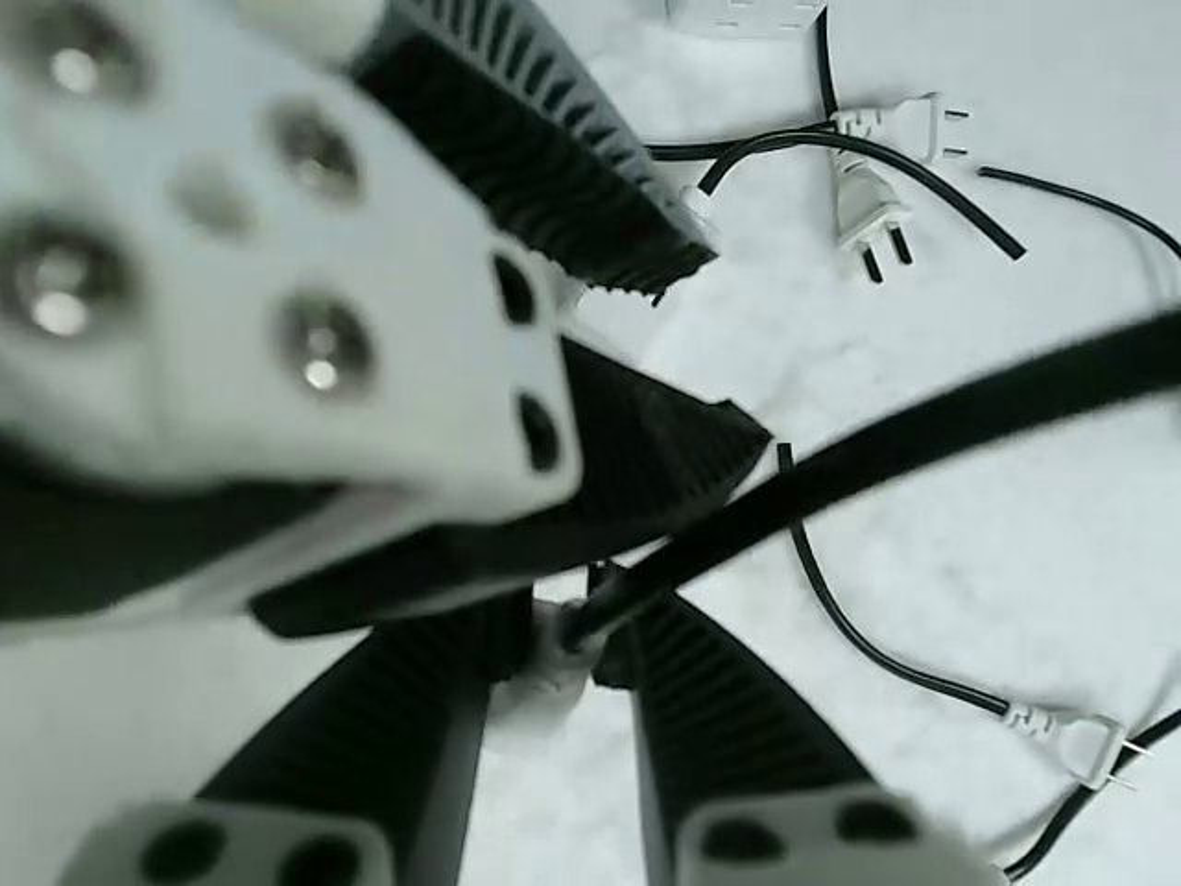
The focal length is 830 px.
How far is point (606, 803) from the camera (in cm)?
24.7
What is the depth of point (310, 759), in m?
0.085
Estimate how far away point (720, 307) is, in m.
0.264
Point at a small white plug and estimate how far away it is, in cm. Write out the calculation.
Location: (1089, 742)
Endpoints: (1061, 761), (1098, 715)
Size in the image = sqrt((1098 - 1061)^2 + (761 - 715)^2) = 59 px
Actual size: about 2.1 cm
Distance from the camera = focal length * actual size / size in the image = 830 * 2.1 / 59 = 29.5 cm
